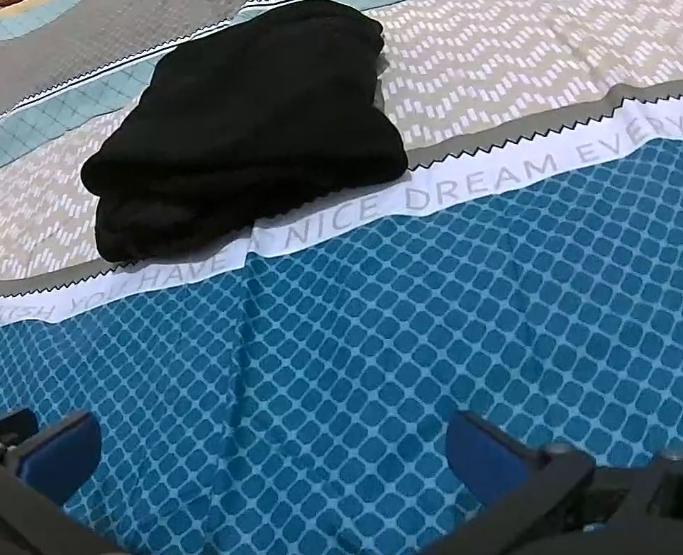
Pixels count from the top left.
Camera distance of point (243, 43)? About 35.4 cm.
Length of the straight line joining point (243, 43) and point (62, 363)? About 25.9 cm.
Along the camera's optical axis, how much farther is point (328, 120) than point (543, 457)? About 20.3 cm.
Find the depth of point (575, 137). About 29.3 cm.
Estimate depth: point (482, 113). About 33.4 cm.
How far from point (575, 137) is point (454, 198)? About 9.0 cm.
